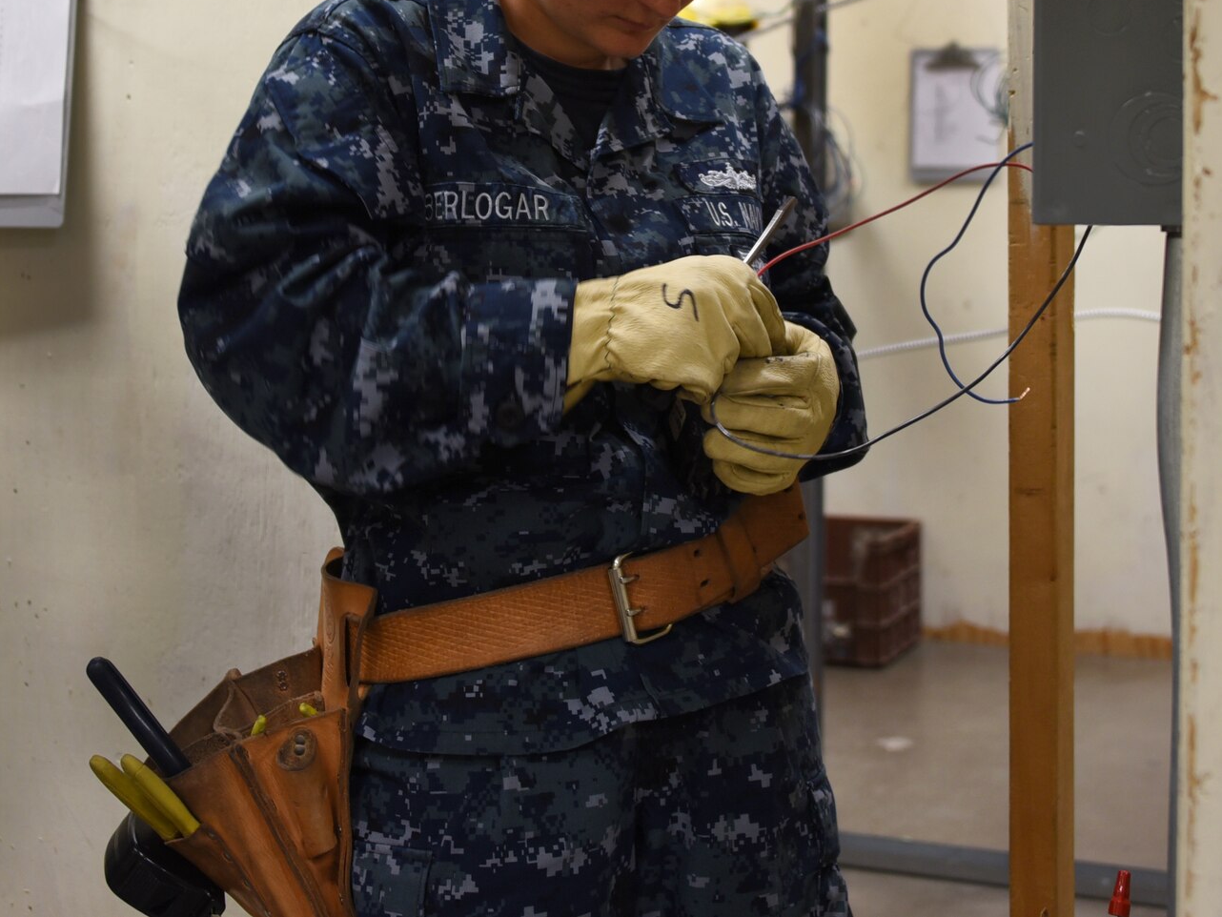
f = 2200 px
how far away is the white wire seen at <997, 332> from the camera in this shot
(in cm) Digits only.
294
